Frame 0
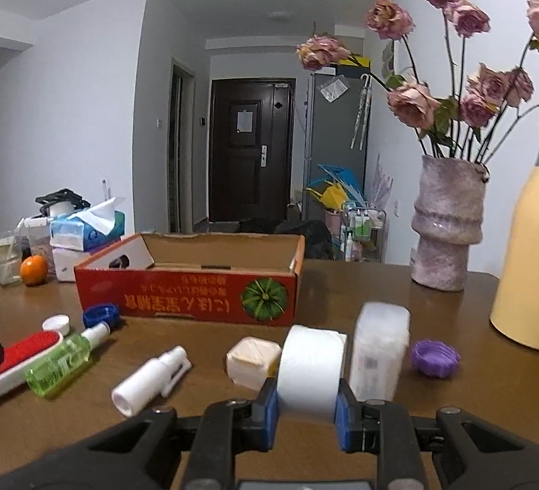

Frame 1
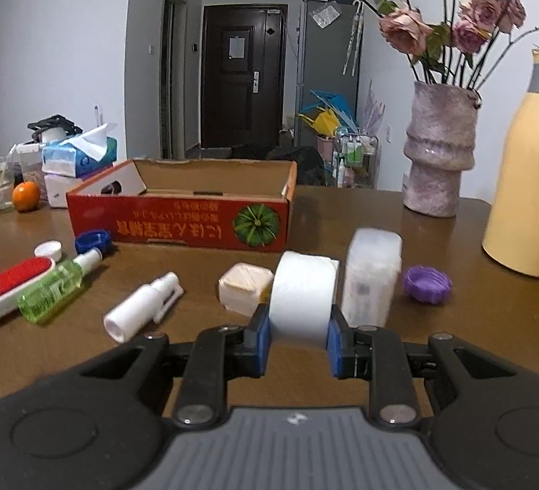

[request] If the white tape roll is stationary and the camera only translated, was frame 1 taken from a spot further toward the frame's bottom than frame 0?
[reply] yes
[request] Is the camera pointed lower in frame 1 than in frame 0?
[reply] yes
